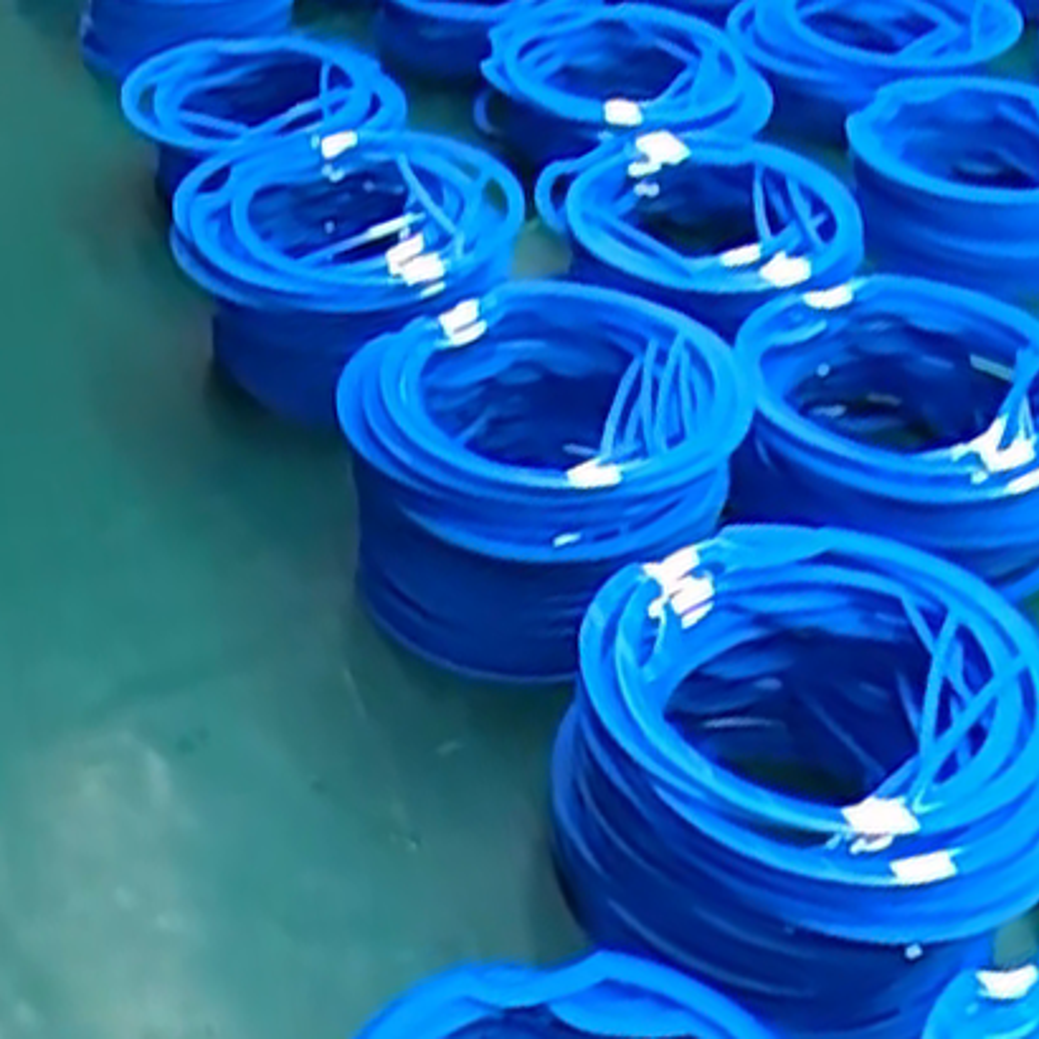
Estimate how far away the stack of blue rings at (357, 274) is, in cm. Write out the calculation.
Edges: (167, 231), (518, 231)
True size ~ 11.9 cm
Size in pixels = 518 - 167 = 351 px
Focal length ~ 1680 px
Distance from the camera = focal length * true size / size in pixels = 1680 * 11.9 / 351 = 57.0 cm
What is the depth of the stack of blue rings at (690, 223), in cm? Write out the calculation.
Edges: (572, 163), (855, 274)
True size ~ 10.9 cm
Size in pixels = sqrt((855 - 572)**2 + (274 - 163)**2) = 304 px
Distance from the camera = focal length * true size / size in pixels = 1680 * 10.9 / 304 = 60.2 cm
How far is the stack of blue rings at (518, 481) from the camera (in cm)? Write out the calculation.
Edges: (335, 408), (753, 408)
True size ~ 11.8 cm
Size in pixels = 753 - 335 = 418 px
Distance from the camera = focal length * true size / size in pixels = 1680 * 11.8 / 418 = 47.4 cm
